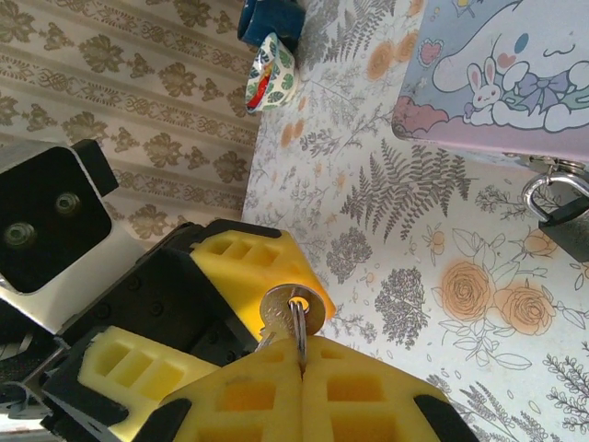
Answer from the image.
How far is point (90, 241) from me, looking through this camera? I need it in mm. Approximately 143 mm.
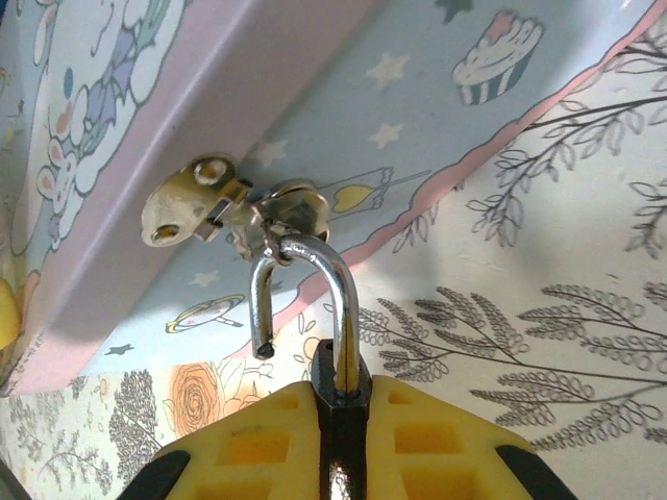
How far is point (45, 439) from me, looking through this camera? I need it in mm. Approximately 293 mm.
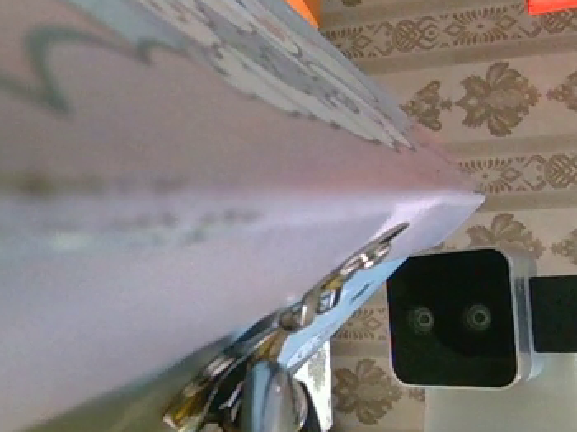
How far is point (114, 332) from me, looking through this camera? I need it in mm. Approximately 62 mm.
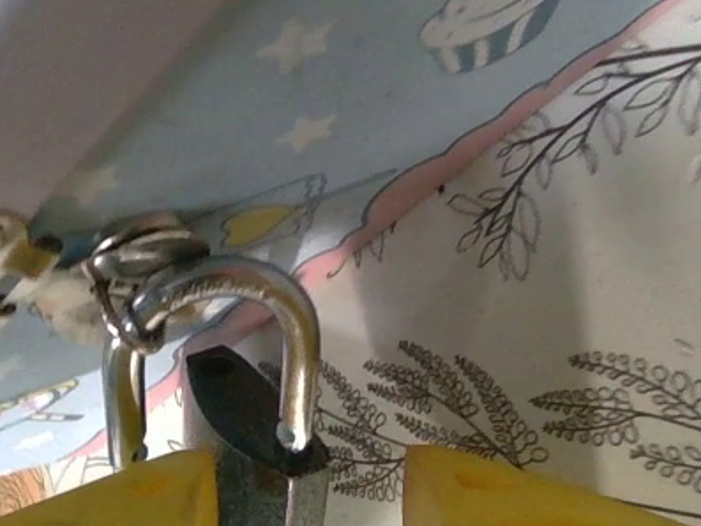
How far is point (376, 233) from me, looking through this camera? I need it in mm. Approximately 109 mm.
